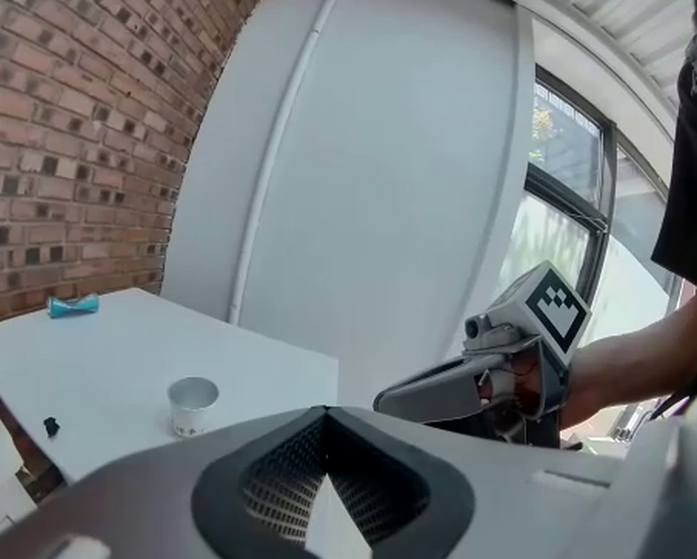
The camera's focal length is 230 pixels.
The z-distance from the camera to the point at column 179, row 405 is 25.1cm.
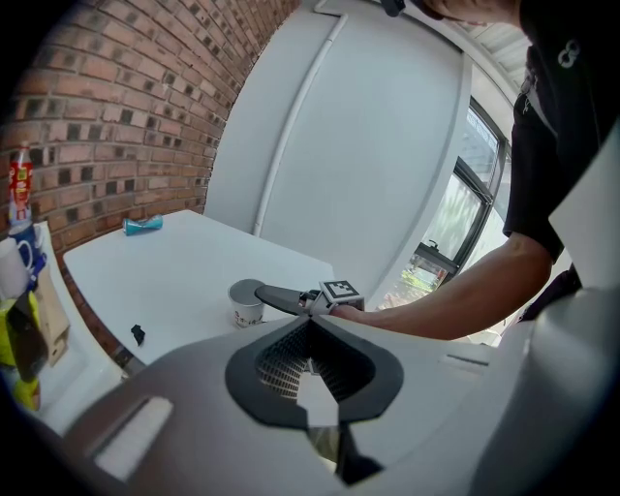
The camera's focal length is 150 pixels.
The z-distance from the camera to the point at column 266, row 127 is 66.0cm.
